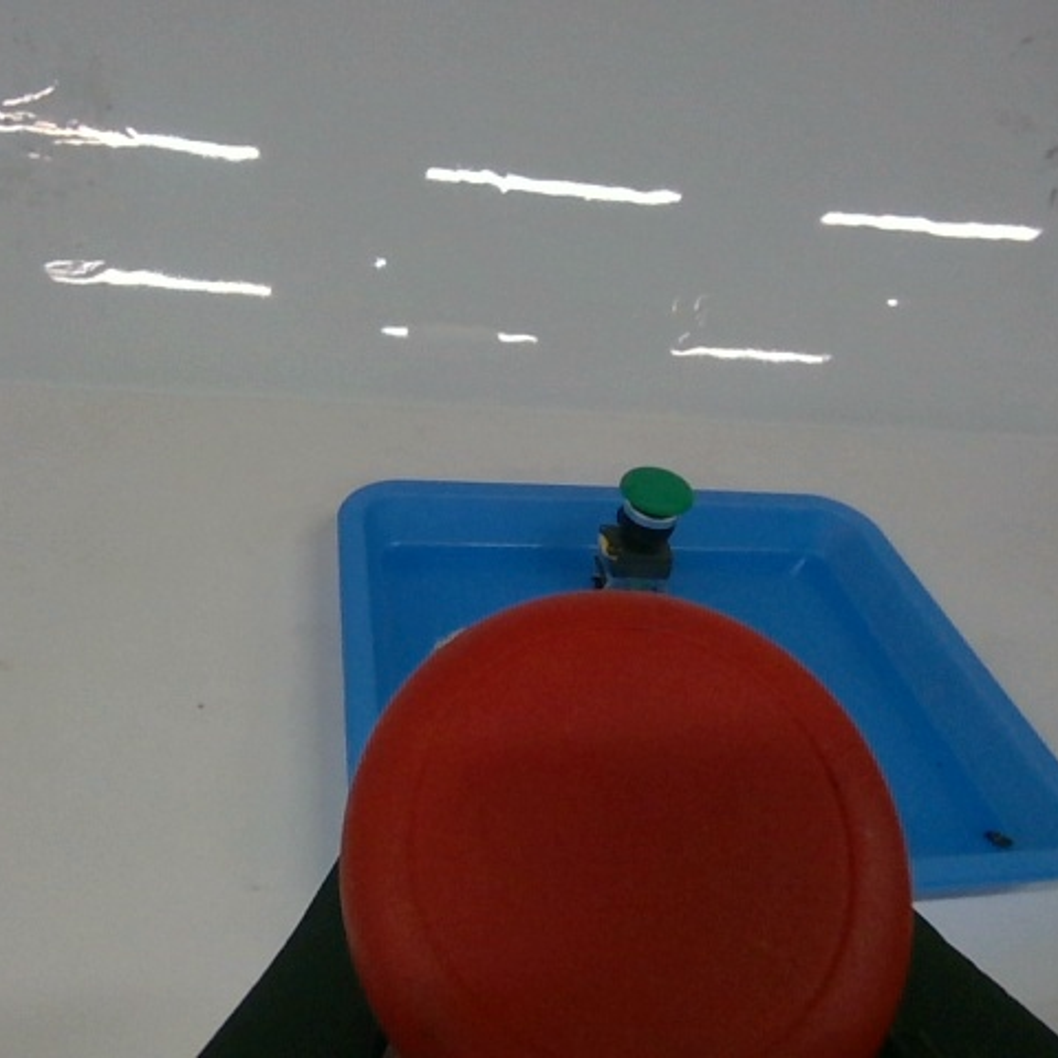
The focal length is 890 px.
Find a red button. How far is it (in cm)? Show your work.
Position in the image: (627, 838)
Endpoints: (344, 824), (898, 824)
Size in pixels = 898 - 344 = 554 px
Real size ~ 4.0 cm
Depth = focal length * real size / size in pixels = 890 * 4.0 / 554 = 6.4 cm
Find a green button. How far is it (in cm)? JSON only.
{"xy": [655, 490], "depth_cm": 44.3}
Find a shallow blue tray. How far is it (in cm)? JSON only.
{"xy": [439, 556], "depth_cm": 49.0}
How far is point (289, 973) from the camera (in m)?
0.063
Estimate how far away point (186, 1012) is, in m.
0.301
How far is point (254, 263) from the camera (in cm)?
59.3
